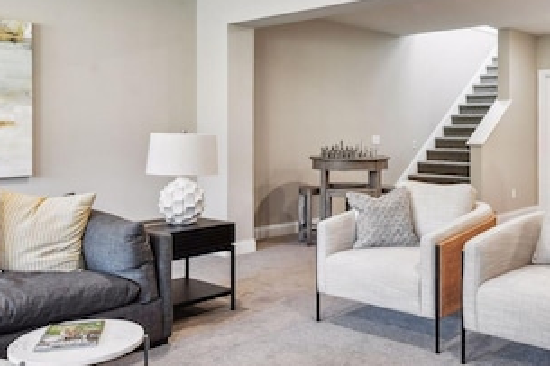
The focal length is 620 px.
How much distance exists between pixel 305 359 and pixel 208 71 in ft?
11.5

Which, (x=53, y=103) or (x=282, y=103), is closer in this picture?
(x=53, y=103)

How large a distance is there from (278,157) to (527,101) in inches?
144

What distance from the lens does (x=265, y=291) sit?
461cm

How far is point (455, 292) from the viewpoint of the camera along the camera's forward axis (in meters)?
3.32

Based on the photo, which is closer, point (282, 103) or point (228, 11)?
point (228, 11)

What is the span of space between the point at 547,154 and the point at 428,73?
2047mm

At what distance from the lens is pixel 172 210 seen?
13.6 ft

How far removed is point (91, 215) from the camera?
3774 mm

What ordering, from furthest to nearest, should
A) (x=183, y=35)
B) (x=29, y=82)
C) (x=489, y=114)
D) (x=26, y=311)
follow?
1. (x=489, y=114)
2. (x=183, y=35)
3. (x=29, y=82)
4. (x=26, y=311)

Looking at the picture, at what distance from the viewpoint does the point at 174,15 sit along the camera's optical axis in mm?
5928

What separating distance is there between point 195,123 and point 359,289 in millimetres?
3126

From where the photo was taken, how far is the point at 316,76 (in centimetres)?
720

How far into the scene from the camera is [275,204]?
6.95m

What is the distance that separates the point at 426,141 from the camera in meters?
8.76

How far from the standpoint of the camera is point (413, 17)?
22.2 feet

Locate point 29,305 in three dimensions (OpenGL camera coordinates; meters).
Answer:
(-1.12, -0.56, -3.08)

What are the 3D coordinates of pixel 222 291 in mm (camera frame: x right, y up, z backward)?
(-326, -702, -4170)

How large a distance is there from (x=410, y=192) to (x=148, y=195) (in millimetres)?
2722

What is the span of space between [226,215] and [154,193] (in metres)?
0.68

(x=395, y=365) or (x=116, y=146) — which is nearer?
(x=395, y=365)

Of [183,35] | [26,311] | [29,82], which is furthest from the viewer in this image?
[183,35]

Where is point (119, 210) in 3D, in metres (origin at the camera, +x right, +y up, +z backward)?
(-1.33, -0.22, -5.65)
